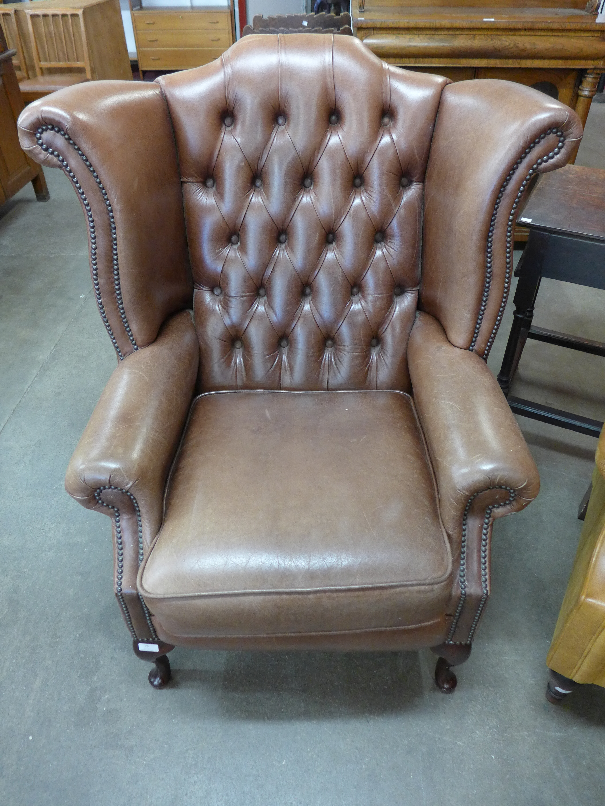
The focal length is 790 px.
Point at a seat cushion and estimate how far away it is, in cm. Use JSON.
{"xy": [298, 519], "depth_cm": 128.6}
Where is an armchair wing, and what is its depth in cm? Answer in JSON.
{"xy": [120, 197], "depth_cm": 134.3}
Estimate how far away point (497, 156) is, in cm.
129.8
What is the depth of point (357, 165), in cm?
150.1
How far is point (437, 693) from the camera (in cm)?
148.1
